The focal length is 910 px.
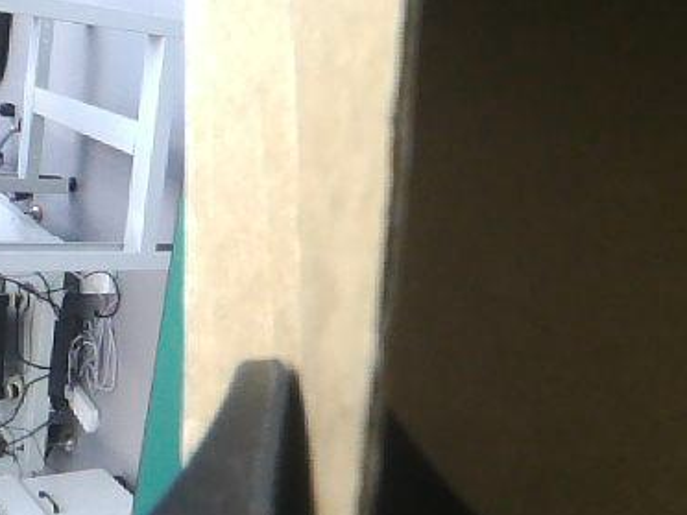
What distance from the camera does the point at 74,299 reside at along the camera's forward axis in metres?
2.50

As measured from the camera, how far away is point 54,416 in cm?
250.8

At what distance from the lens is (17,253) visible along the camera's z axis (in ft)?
5.06

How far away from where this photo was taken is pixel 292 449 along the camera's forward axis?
0.10m

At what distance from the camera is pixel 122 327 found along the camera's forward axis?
2.31m

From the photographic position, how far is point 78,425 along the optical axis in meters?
2.52

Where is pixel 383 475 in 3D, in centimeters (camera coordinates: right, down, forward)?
(0.4, 2.0, 8.8)

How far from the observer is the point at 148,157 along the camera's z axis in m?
1.69

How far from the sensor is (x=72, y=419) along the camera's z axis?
2.54 m

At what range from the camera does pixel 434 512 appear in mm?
83
